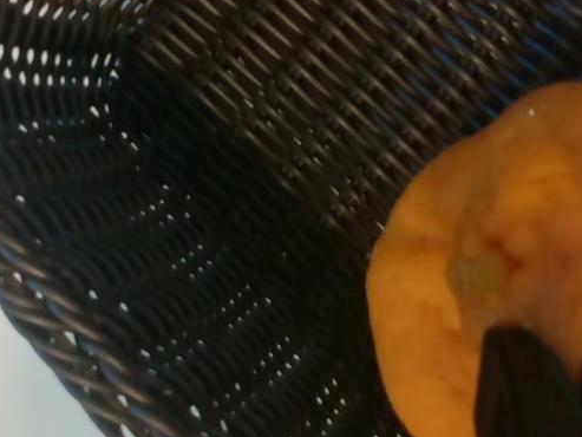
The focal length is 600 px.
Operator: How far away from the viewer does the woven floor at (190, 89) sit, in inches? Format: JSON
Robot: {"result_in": 9.3}
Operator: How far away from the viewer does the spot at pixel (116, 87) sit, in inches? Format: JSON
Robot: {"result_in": 9.2}
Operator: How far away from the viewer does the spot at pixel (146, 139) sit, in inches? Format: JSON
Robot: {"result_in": 9.1}
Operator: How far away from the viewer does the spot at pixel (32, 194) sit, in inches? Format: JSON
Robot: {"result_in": 6.8}
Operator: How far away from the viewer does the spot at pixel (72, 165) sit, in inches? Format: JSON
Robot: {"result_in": 7.6}
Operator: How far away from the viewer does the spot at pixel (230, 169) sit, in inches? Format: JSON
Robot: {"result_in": 9.1}
